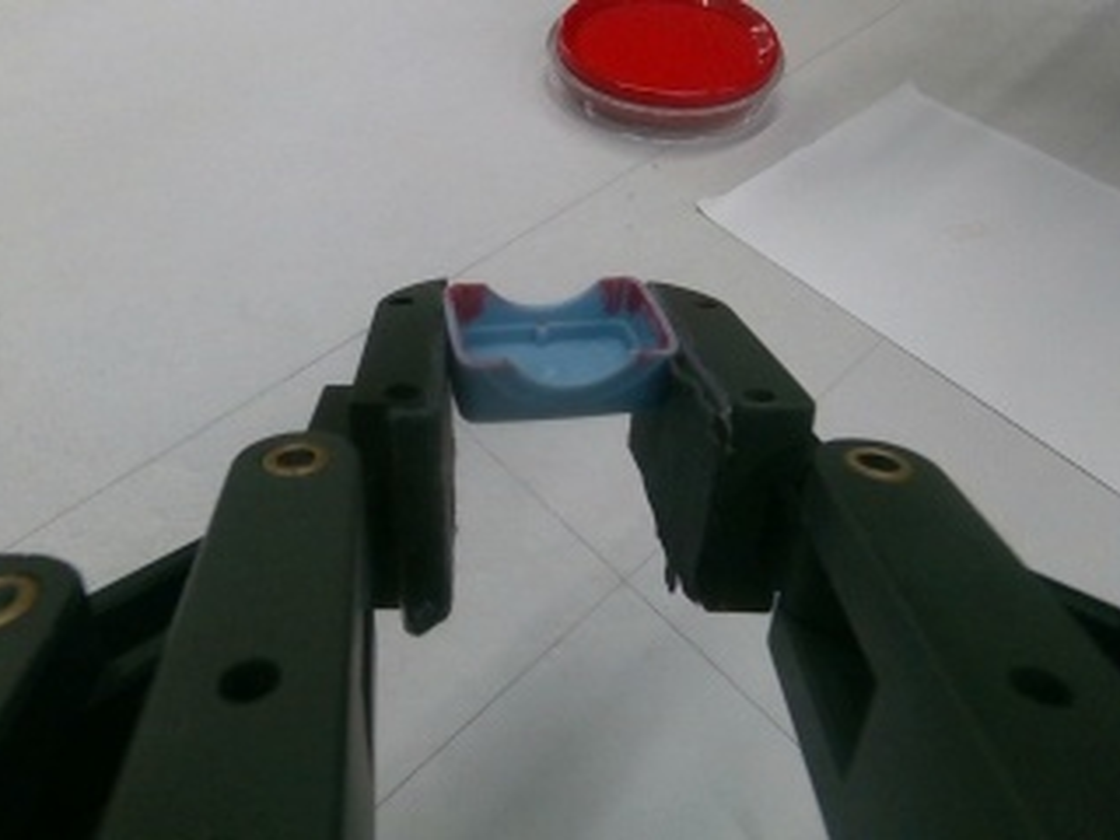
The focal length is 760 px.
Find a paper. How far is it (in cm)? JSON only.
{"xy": [1037, 281], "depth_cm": 21.2}
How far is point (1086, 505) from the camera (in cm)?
17.0
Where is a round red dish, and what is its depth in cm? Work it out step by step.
Location: (666, 54)
Endpoints: (558, 56), (778, 56)
Size in the image = 778 - 558 = 220 px
True size ≈ 7.4 cm
Distance from the camera = focal length · true size / size in the image = 760 · 7.4 / 220 = 25.6 cm
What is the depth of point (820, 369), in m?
0.193
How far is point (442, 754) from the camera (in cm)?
13.8
